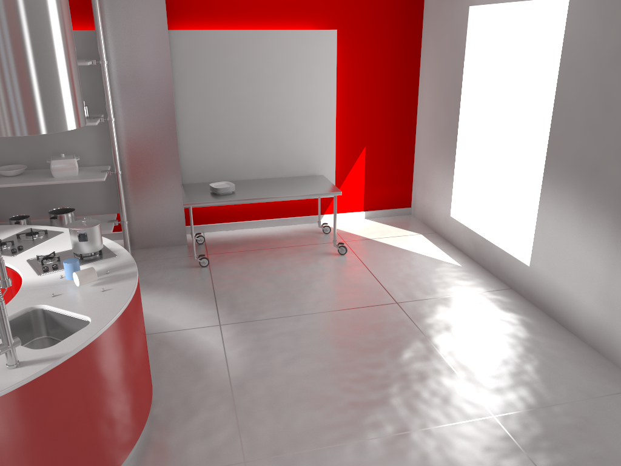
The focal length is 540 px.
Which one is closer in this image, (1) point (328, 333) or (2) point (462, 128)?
(1) point (328, 333)

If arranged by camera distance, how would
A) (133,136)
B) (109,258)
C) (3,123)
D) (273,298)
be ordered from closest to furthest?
(3,123)
(109,258)
(273,298)
(133,136)

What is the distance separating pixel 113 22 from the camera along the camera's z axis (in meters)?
4.99

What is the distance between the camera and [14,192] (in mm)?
5343

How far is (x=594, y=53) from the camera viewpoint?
3.66m

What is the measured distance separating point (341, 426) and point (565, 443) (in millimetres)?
1260

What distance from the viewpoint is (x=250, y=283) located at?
4982 mm

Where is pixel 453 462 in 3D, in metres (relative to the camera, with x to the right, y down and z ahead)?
(0.77, 1.23, 2.89)

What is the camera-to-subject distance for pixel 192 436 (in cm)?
308

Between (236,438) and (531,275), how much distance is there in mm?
2845

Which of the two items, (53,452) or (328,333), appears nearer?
(53,452)

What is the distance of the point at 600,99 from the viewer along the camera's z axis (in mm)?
3641

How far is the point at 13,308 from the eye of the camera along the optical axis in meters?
2.69

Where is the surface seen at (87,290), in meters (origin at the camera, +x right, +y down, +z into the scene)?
(-1.19, 0.31, 2.87)

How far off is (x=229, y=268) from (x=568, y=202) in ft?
10.0

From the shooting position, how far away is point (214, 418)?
3.23 meters

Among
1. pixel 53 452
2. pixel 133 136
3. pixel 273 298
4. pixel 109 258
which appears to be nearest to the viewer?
pixel 53 452

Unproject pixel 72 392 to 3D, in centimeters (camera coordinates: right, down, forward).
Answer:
(-104, 70, 235)

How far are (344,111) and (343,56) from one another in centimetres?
61

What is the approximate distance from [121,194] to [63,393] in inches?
128

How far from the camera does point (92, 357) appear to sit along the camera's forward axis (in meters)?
2.45

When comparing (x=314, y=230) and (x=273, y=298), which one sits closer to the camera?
(x=273, y=298)

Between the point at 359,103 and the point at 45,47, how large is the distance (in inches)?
154
